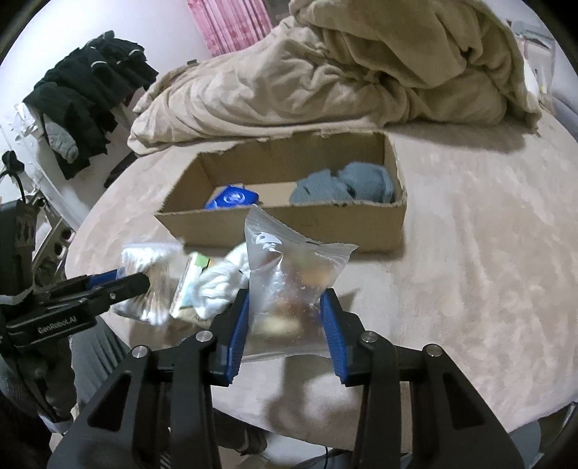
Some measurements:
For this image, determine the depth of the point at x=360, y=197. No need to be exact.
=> Estimated at 20 cm.
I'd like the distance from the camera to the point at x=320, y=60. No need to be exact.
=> 33 cm, roughly.
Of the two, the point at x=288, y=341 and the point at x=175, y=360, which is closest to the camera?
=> The point at x=175, y=360 is closer.
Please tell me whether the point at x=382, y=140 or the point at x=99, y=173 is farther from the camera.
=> The point at x=99, y=173 lies farther out.
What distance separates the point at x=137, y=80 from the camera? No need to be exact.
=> The camera is 112 cm from the point at x=137, y=80.
